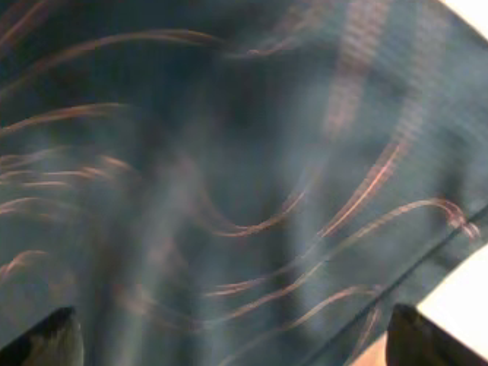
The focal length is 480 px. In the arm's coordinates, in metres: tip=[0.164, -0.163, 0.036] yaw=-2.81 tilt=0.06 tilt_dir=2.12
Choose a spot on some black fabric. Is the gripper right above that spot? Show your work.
Black fabric: at (145, 116)
Spot straight below the gripper: (229, 205)
Gap right in the picture ≈ -0.022 m
Gap up in the picture ≈ 0.029 m
Picture right, in the arm's axes = (cos(yaw), sin(yaw)) = (cos(-2.81), sin(-2.81)) = (-0.946, -0.326)
Picture up, in the arm's axes = (-sin(yaw), cos(yaw)) = (0.326, -0.946)
Move = gap right · picture right + gap up · picture up = -0.022 · (-0.946, -0.326) + 0.029 · (0.326, -0.946) = (0.030, -0.020) m
Target = tip + move = (0.164, -0.163) + (0.030, -0.020) = (0.194, -0.183) m
Distance to move = √(0.030² + (-0.020)²) = 0.036 m
Lined up (within 0.02 m)? 0.036 ≥ 0.02, so no
